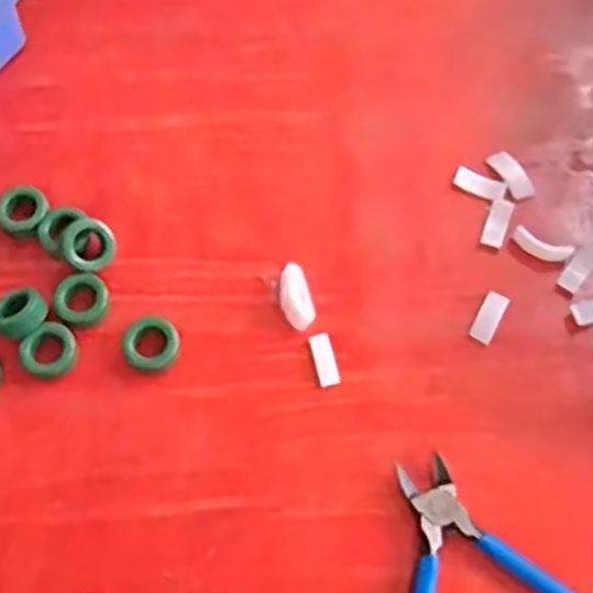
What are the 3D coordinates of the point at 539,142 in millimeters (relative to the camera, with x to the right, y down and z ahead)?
(151, -96, 533)

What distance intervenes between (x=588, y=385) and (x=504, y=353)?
0.05 m

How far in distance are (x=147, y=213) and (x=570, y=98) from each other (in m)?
0.28

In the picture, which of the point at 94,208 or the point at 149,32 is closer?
the point at 94,208

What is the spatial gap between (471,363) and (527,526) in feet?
0.30

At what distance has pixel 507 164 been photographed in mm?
517

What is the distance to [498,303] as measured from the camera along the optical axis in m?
0.48

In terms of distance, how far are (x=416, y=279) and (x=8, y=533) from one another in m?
0.26

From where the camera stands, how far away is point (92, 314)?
47.0cm

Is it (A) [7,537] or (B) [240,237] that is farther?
(B) [240,237]

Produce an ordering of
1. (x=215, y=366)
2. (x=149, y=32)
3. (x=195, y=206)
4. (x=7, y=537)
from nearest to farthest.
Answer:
(x=7, y=537) < (x=215, y=366) < (x=195, y=206) < (x=149, y=32)

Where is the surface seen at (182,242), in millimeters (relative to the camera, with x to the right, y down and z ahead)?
(-69, -32, 506)

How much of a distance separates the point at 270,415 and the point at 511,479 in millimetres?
130

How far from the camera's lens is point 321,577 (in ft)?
1.39

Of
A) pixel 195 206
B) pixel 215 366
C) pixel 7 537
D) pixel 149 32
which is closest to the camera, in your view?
pixel 7 537

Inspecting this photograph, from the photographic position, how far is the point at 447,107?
1.802 feet

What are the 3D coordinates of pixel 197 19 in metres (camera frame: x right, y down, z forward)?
(-0.069, -0.193, 0.585)

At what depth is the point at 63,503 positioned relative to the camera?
0.43 m

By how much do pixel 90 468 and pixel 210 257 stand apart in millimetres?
140

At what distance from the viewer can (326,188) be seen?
1.709 feet

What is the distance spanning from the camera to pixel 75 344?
464mm

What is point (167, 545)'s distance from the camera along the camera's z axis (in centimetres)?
42.4
